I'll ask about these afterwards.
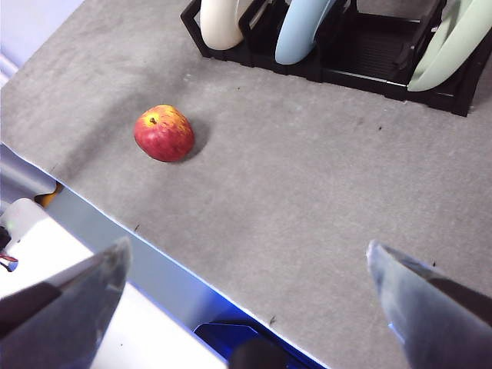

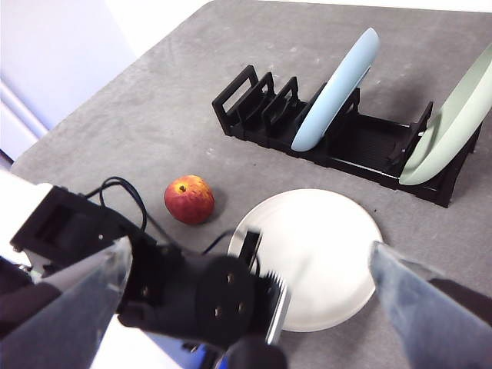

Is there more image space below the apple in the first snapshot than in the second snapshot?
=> yes
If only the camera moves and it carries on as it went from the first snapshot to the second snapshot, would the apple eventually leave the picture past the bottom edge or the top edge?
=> the bottom edge
